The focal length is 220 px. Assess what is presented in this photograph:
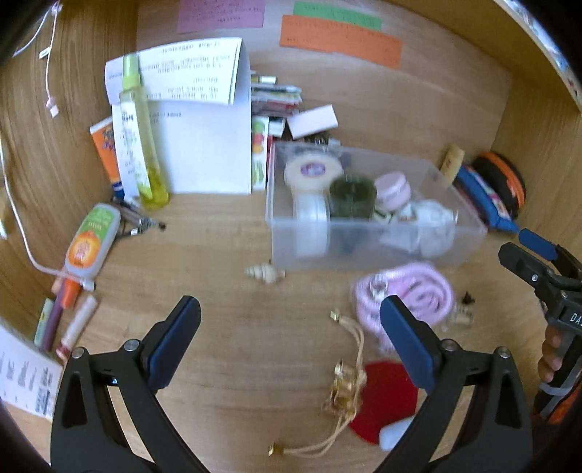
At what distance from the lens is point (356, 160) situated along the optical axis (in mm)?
303

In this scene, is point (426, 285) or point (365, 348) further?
point (426, 285)

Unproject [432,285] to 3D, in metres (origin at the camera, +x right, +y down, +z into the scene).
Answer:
(0.152, 0.054, 0.203)

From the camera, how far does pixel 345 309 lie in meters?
0.203

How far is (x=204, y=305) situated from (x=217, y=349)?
45 millimetres

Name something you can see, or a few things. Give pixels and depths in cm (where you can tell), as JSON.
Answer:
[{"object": "wooden desk", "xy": [226, 328], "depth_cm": 17.9}, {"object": "clear bin", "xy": [367, 247]}]

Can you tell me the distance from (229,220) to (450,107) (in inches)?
18.62

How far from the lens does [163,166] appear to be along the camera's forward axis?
27.5cm

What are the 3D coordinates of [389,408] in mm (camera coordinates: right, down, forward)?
(80, 140, 127)

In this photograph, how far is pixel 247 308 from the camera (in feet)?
0.640

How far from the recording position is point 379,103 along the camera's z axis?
33.1 cm

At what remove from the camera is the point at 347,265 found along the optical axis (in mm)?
229

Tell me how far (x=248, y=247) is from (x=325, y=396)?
0.560 feet

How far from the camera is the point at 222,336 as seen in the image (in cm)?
17.2

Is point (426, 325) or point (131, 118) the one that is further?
point (131, 118)

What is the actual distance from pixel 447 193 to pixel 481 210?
14.7 centimetres

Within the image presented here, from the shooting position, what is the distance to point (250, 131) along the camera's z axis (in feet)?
0.833

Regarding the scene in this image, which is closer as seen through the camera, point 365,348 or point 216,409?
point 216,409
